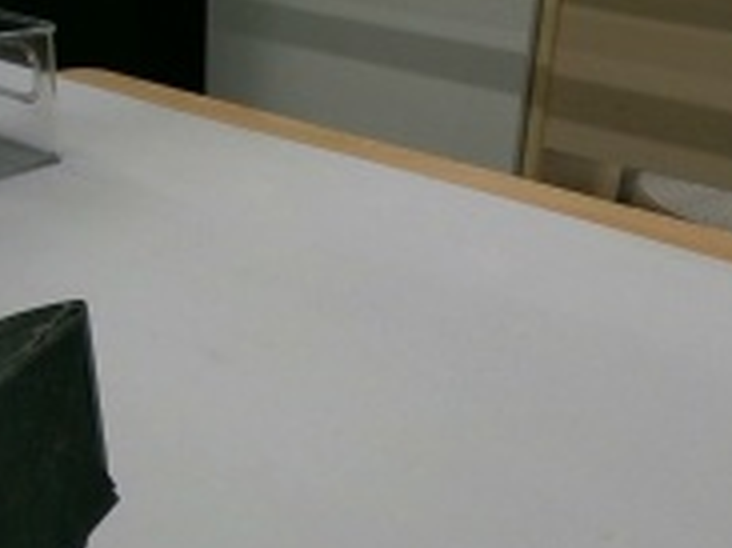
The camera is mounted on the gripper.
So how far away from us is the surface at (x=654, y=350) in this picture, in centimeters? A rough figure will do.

approx. 33 cm

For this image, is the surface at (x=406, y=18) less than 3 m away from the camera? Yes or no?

yes

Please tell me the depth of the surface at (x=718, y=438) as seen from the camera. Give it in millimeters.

approx. 282 mm

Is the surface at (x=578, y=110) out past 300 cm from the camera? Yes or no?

no

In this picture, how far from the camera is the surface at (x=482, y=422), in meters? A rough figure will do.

approx. 0.29 m

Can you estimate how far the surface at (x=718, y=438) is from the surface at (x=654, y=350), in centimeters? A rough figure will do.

approx. 6 cm

